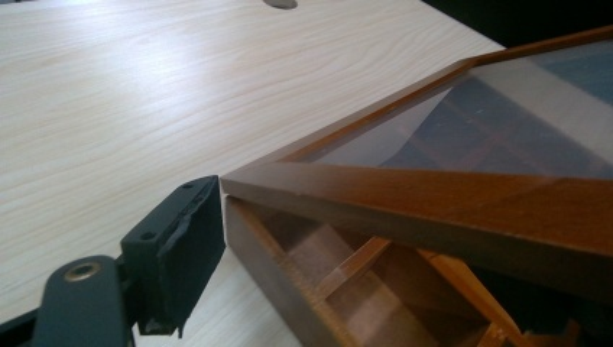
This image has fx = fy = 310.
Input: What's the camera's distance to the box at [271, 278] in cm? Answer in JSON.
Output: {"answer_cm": 16.1}
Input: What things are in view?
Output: wooden box with clear lid, table, black gripper
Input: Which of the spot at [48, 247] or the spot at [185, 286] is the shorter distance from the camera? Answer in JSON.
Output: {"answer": "spot at [185, 286]"}
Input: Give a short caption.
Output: Gripper beside a clear-topped wooden box
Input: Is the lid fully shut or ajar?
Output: ajar
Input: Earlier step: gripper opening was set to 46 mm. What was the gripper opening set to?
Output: 46 mm
